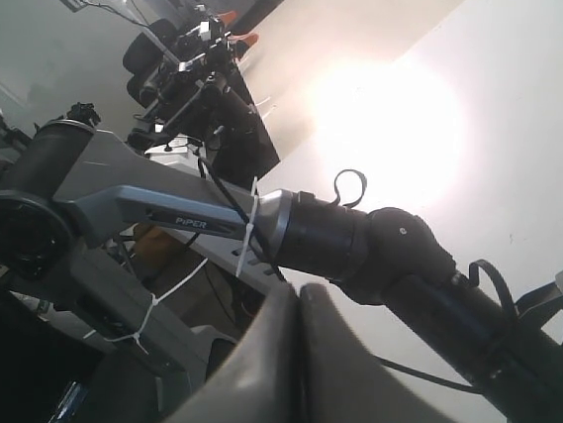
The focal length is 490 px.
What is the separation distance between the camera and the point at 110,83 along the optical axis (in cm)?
290.2

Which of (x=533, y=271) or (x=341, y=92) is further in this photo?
(x=341, y=92)

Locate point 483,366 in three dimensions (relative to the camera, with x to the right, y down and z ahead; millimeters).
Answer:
(144, 110, 354)

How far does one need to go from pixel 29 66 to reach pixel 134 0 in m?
1.51

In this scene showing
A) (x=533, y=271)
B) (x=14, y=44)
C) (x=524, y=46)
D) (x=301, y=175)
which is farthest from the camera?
(x=14, y=44)

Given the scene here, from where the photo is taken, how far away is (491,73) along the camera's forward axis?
777 millimetres

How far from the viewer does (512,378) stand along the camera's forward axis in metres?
0.34

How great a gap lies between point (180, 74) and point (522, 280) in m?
1.12

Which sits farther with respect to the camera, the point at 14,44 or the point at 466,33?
the point at 14,44

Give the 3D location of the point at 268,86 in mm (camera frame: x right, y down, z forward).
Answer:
(-41, -395, 1530)

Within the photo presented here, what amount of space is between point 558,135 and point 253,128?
95.8 centimetres

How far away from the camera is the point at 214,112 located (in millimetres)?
1435

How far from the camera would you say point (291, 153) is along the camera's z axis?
3.510ft

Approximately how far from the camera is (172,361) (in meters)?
0.51

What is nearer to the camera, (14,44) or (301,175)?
(301,175)

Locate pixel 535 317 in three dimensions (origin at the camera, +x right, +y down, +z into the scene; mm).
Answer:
(178, 74, 345)

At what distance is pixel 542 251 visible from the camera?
51.8 centimetres

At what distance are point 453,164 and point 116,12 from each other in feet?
4.47

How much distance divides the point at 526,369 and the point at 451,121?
1.646ft

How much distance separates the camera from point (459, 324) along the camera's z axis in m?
0.36

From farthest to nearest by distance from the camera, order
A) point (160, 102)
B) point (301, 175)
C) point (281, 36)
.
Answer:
1. point (281, 36)
2. point (160, 102)
3. point (301, 175)

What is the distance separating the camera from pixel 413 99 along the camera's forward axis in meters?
0.88

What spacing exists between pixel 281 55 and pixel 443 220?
1.18 metres
